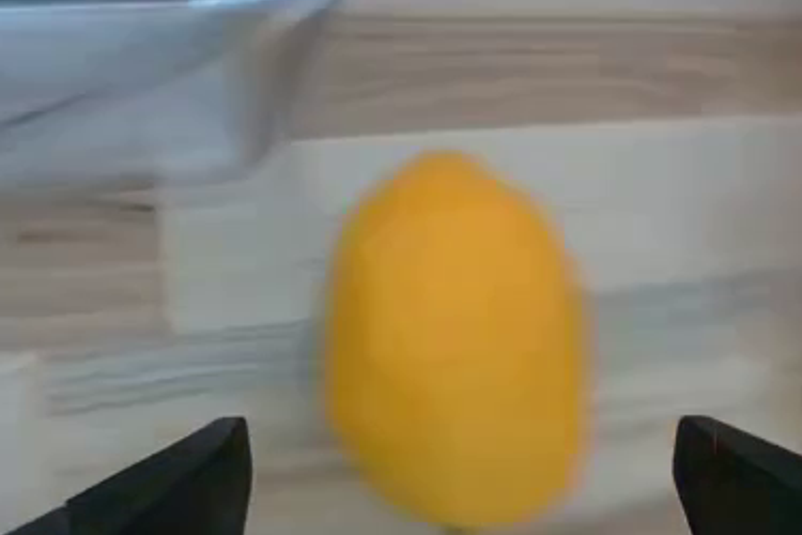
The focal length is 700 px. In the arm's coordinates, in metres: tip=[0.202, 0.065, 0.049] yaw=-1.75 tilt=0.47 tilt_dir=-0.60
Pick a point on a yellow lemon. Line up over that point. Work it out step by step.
Yellow lemon: pixel (454, 337)
Going straight down, the gripper lands at: (440, 445)
Gap right in the image ≈ 0.003 m
Gap up in the image ≈ 0.020 m
Image right, in the arm's axes = (cos(yaw), sin(yaw)) = (cos(-1.75), sin(-1.75)) = (-0.178, -0.984)
Image up, in the arm's axes = (-sin(yaw), cos(yaw)) = (0.984, -0.178)
Move = gap right · image right + gap up · image up = 0.003 · (-0.178, -0.984) + 0.020 · (0.984, -0.178) = (0.019, -0.007) m
Goal = tip + move = (0.202, 0.065) + (0.019, -0.007) = (0.221, 0.058) m
Distance to move = √(0.019² + (-0.007)²) = 0.02025 m
Lined up before moving (within 0.02 m)? 0.02025 ≥ 0.02, so no
